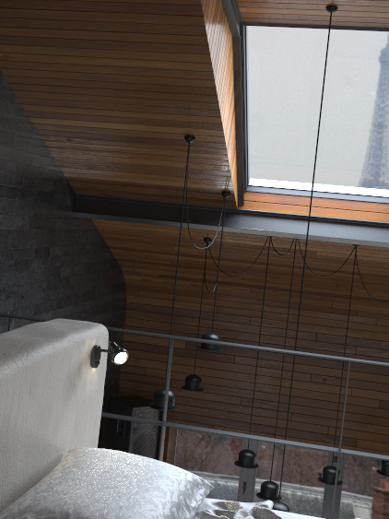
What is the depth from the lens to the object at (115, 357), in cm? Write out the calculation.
Edges: (90, 358), (128, 354)
Real span across the view: about 14.0 cm
Span in the image = sqrt((128 - 90)^2 + (358 - 354)^2) = 38 px
Focal length: about 820 px
Distance = focal length * real span / span in the image = 820 * 14.0 / 38 = 302.1 cm
